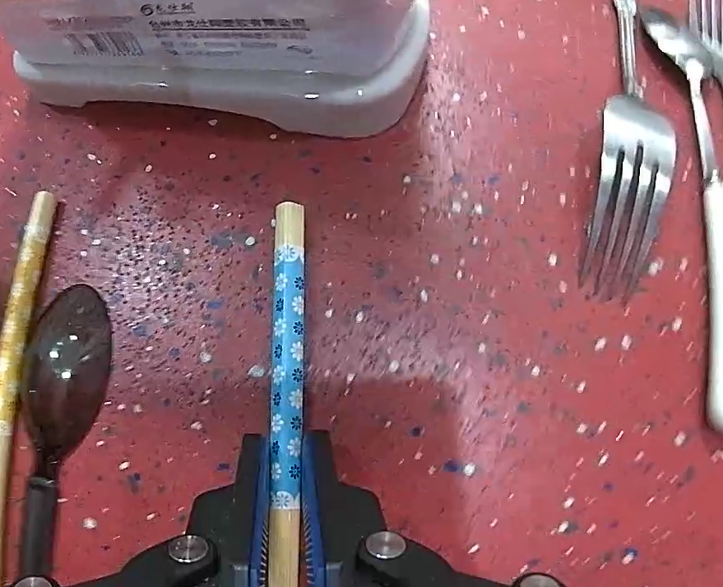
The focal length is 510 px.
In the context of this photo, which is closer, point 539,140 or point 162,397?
point 162,397

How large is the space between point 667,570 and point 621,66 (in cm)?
16.8

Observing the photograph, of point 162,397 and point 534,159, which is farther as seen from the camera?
point 534,159

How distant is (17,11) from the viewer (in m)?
0.101

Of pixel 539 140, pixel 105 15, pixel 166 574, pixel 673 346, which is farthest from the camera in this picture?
pixel 539 140

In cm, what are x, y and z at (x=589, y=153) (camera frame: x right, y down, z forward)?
(7.4, -4.5, 14.7)

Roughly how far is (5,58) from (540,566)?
27.5 cm

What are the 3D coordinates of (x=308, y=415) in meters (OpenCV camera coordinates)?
(-0.013, 0.030, 0.122)

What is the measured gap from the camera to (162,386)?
4.89 inches

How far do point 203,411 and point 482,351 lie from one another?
0.073m

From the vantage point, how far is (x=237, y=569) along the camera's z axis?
0.071 meters

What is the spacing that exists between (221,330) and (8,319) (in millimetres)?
68

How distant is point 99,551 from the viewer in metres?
0.109

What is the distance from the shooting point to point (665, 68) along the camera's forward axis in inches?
6.33

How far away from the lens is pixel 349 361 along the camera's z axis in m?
0.127

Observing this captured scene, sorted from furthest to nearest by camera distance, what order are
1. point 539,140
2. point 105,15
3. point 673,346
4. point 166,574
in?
point 539,140 → point 673,346 → point 105,15 → point 166,574

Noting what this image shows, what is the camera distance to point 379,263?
13.5 centimetres

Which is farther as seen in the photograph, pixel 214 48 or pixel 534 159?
pixel 534 159

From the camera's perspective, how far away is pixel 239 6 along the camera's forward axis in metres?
0.096

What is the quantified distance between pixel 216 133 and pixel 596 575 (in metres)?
0.170

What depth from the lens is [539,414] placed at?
0.123 m

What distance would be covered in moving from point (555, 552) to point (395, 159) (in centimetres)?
11.7

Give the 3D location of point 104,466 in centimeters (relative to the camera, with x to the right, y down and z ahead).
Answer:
(-6.8, 4.6, 11.7)
